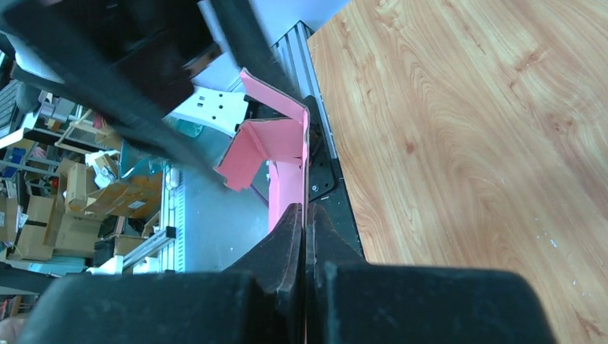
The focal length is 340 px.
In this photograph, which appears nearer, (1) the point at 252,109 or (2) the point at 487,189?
(2) the point at 487,189

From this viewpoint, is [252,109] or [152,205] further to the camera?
[152,205]

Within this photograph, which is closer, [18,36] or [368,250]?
[18,36]

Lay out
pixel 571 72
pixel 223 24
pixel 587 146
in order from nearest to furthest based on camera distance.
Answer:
pixel 223 24
pixel 587 146
pixel 571 72

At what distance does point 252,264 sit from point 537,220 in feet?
1.202

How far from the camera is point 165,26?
0.631 ft

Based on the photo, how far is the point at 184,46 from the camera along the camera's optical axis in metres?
0.209

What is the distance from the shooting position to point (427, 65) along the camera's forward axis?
48.3cm

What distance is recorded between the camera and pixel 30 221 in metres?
3.473

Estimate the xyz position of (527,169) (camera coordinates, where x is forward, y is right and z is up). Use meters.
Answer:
(0.363, 0.242, 0.003)

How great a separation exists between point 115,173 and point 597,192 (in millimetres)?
2826

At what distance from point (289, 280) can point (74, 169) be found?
4.165 meters

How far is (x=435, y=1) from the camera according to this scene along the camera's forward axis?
50.3 centimetres

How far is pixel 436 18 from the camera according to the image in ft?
1.620

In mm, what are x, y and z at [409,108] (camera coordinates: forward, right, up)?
(487, 152, 92)

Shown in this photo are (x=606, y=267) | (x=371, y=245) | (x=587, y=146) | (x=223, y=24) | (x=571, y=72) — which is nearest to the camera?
(x=223, y=24)

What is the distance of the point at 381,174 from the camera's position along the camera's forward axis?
0.489 meters

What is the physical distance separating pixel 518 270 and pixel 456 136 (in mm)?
170

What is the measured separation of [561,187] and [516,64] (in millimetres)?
158

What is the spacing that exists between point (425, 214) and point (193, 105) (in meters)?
0.351

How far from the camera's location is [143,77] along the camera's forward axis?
198mm

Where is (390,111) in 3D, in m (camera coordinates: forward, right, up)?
(0.507, 0.130, 0.091)

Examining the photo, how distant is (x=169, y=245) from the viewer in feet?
2.807
